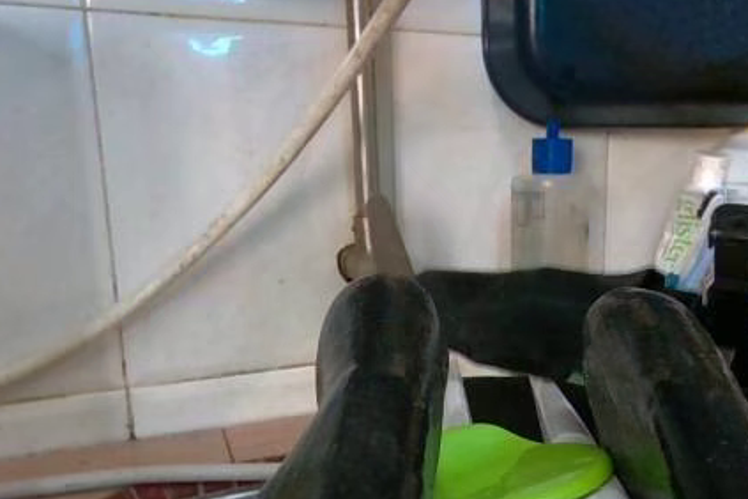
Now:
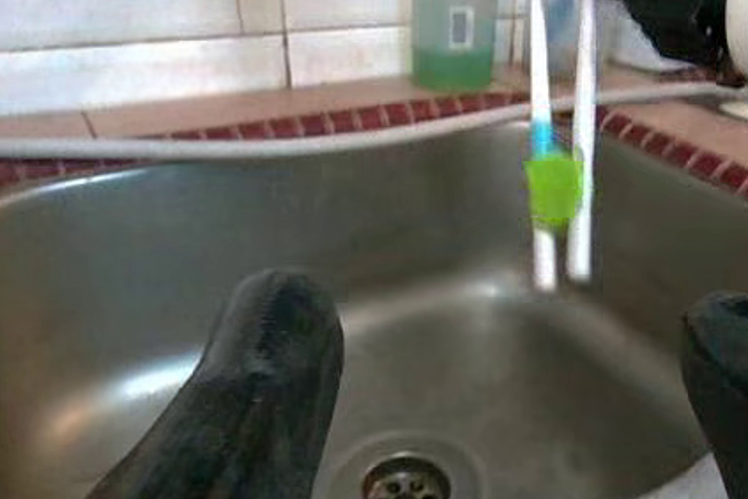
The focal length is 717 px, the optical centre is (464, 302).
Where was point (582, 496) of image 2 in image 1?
out of view
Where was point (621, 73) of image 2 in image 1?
hidden
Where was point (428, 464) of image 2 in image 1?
out of view
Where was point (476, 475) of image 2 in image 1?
out of view
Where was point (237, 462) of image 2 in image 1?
on the gripper
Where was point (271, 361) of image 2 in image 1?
on the gripper
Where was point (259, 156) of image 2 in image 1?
hidden
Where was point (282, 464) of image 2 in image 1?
on the gripper
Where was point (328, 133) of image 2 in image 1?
hidden
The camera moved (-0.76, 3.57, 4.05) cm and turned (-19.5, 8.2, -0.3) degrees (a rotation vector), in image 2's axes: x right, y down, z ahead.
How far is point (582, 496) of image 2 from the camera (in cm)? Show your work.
Same point in image 1: out of view, so can't triangulate
Estimated depth ≈ 41.4 cm
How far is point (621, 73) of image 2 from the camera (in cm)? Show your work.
Same point in image 1: hidden, so can't triangulate
Estimated depth ≈ 57.6 cm
